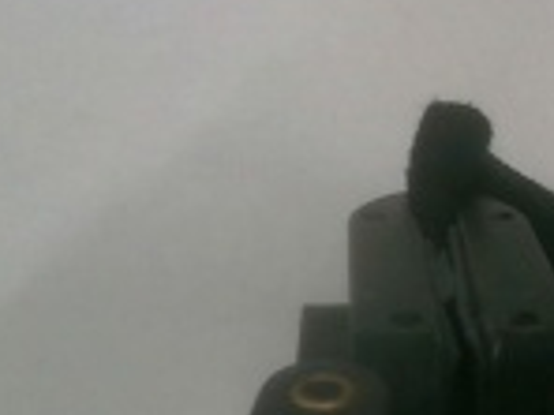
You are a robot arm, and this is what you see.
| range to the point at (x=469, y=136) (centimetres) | 12 |
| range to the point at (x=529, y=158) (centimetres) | 20 |
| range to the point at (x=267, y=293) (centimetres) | 17 |
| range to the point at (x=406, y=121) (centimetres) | 19 |
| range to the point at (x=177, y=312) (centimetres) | 16 |
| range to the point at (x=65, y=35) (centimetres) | 19 |
